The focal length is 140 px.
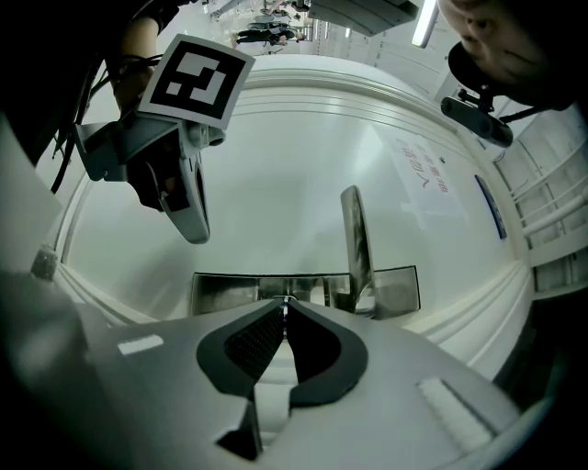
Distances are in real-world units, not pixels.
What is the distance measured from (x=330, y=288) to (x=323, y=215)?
0.350 ft

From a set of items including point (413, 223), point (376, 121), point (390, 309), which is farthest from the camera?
point (376, 121)

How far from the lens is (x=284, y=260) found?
7.19 inches

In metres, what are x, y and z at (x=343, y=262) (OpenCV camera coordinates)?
(0.069, 0.042, 0.182)

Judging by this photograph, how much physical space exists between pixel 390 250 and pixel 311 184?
0.550 feet

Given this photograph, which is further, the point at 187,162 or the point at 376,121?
the point at 376,121

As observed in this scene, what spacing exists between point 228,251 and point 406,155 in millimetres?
458

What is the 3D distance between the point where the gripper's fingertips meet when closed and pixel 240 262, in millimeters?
98

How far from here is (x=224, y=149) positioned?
0.26m

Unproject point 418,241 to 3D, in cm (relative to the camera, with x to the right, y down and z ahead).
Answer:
(22.0, 1.7, 19.3)

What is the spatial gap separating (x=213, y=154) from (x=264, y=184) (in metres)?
0.15

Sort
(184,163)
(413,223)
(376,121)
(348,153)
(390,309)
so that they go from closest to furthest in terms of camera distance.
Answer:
(184,163)
(390,309)
(413,223)
(348,153)
(376,121)

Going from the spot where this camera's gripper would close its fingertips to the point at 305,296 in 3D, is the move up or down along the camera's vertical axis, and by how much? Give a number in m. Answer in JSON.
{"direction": "down", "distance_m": 0.024}

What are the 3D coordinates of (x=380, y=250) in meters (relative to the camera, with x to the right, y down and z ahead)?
(0.133, 0.027, 0.189)

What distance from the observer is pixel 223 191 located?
0.723 feet

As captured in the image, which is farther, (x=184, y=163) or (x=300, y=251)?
(x=300, y=251)

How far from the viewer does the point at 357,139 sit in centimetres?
28.2

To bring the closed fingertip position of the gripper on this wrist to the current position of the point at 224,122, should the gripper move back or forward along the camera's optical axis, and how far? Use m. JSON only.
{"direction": "back", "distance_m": 0.034}

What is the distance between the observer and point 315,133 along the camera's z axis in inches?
11.18

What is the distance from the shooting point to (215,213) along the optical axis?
0.673ft

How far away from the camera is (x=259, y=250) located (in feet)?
0.61

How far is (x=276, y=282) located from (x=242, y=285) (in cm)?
4.3

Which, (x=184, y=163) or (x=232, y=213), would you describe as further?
(x=232, y=213)

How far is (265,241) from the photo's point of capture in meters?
0.19

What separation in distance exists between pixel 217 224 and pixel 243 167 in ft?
0.40

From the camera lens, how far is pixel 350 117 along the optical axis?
0.33 m

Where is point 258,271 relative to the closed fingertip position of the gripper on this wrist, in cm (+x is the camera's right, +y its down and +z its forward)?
(-3.8, -0.1, 7.0)
